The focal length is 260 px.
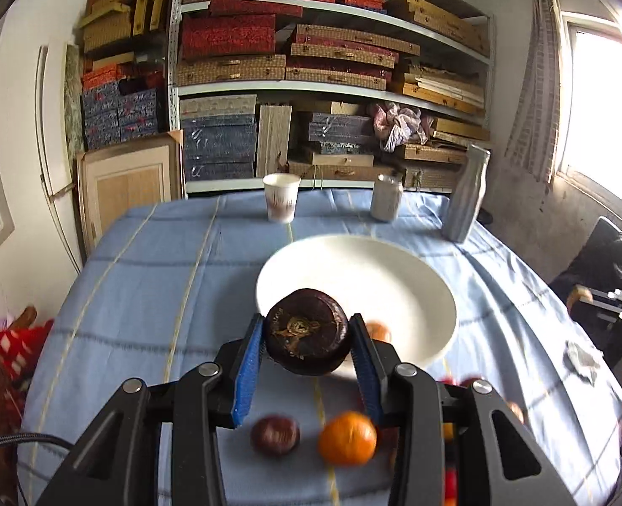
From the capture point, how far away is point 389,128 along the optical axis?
1218 mm

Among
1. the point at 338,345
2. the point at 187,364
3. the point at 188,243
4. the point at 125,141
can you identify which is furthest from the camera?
the point at 125,141

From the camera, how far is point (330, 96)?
4.098 ft

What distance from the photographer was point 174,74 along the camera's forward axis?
0.90 metres

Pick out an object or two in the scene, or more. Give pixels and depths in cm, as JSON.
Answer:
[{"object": "clothed table", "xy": [142, 274], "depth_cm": 34.3}]

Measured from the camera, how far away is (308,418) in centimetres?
20.6

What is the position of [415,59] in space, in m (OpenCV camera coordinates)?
(0.721, -1.320, 1.300)

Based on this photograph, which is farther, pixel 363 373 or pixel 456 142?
pixel 456 142

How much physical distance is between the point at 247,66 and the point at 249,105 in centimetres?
21.0

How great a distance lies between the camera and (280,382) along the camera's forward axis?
0.24 meters

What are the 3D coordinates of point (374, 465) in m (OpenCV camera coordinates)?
(0.058, 0.187, 0.167)

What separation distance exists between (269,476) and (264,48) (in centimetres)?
131.9

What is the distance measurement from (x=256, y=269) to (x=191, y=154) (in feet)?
3.59

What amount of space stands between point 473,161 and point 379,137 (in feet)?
3.08

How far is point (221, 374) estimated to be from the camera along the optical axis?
0.244 feet

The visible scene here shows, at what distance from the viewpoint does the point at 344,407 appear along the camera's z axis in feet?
0.71

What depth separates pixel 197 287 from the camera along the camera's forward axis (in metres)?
0.34

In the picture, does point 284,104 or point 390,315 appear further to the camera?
point 284,104
